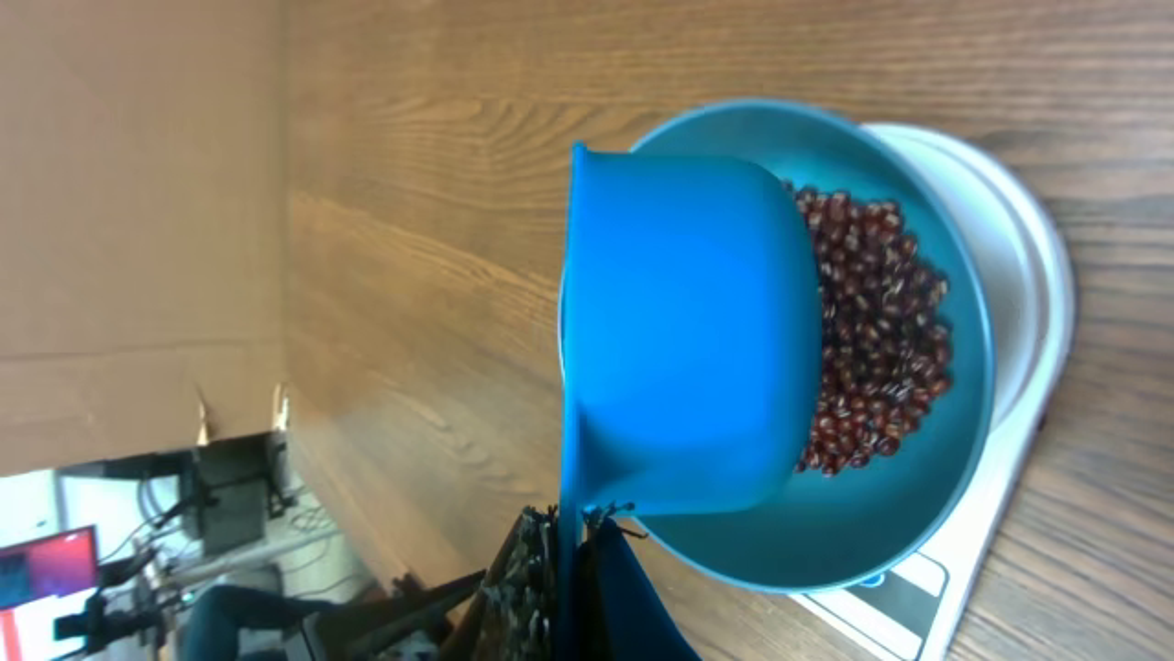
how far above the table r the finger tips approximately 0.215 m
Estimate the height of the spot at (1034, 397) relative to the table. approximately 0.023 m
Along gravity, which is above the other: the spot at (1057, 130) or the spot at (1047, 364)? the spot at (1047, 364)
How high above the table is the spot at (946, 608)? approximately 0.019 m
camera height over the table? approximately 0.277 m
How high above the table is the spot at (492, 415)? approximately 0.000 m
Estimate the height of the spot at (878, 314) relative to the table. approximately 0.053 m
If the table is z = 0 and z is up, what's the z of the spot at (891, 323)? approximately 0.052 m
